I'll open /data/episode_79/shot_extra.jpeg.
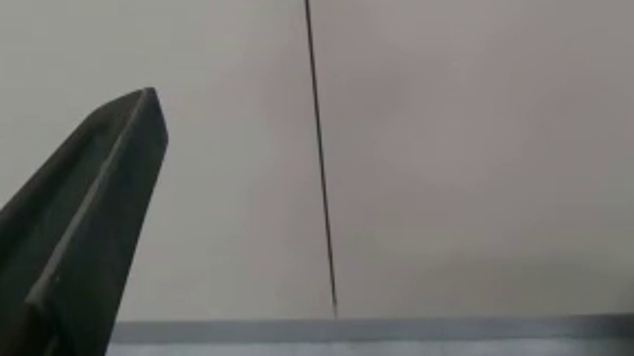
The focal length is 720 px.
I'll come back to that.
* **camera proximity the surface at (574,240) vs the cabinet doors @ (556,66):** cabinet doors @ (556,66)
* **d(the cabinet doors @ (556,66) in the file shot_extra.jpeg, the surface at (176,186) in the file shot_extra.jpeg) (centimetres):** 32.9
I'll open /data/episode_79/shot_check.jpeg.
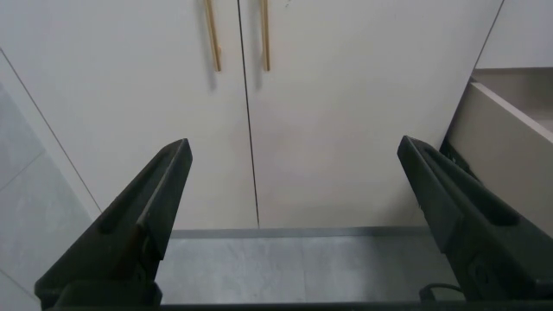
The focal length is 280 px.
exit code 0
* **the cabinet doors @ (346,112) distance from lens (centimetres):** 51.0
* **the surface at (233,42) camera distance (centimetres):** 43.0
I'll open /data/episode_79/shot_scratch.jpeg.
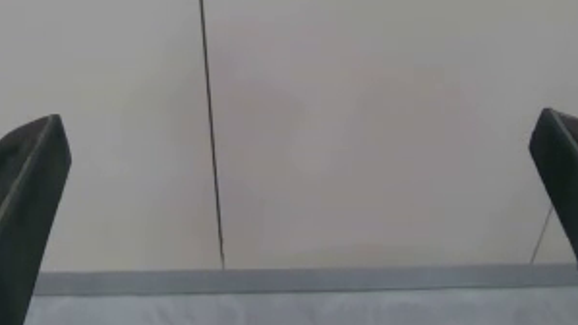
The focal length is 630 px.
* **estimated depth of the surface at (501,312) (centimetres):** 87.7
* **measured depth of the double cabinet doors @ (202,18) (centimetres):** 56.8
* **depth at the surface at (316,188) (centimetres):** 71.0
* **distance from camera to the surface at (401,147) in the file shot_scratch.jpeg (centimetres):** 67.7
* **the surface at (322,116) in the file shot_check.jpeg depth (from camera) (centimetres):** 51.5
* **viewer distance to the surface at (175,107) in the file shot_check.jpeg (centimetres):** 50.1
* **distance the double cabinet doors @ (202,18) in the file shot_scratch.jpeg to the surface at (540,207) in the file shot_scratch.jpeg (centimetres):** 45.0
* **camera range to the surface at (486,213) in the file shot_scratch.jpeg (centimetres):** 74.9
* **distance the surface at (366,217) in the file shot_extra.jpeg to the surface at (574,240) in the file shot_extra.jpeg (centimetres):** 19.5
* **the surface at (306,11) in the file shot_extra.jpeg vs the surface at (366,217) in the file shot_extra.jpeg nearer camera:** surface at (306,11) in the file shot_extra.jpeg
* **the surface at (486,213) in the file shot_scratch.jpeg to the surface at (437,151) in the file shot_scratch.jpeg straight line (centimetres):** 12.0
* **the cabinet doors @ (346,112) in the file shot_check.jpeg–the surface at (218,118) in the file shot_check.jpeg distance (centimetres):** 23.3
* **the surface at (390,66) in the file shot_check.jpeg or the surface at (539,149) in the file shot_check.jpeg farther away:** surface at (390,66) in the file shot_check.jpeg
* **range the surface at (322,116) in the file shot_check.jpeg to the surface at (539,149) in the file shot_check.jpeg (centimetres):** 31.0
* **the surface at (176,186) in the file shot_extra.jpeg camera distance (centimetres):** 62.4
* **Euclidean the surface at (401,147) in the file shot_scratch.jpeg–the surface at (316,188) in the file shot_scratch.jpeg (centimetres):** 10.4
